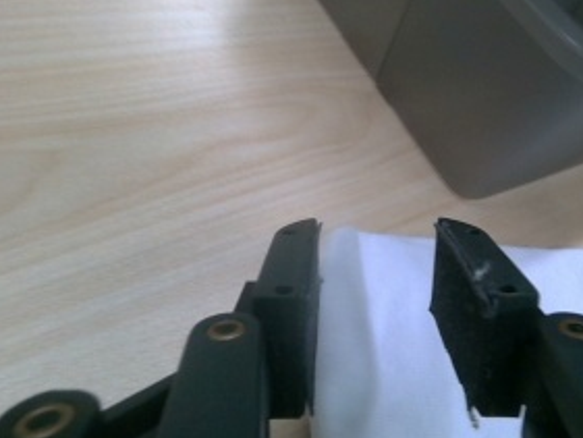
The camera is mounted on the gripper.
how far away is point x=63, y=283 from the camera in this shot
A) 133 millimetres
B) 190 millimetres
A) 133 millimetres
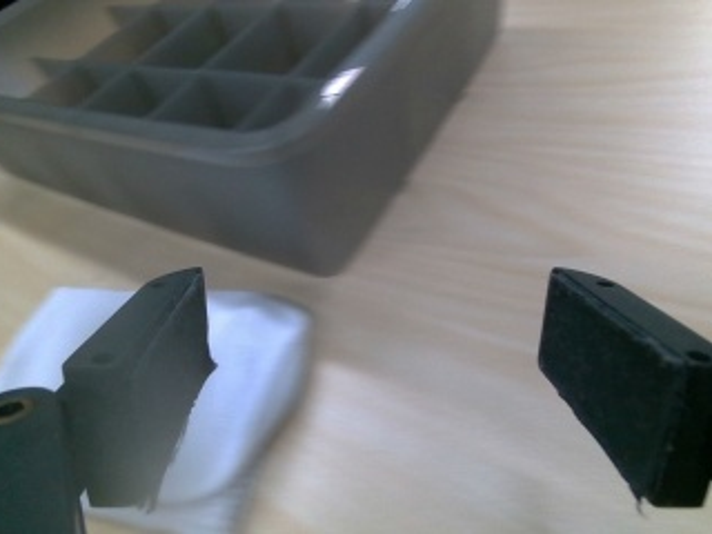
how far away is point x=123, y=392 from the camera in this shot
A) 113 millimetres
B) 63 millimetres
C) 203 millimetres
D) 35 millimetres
B) 63 millimetres
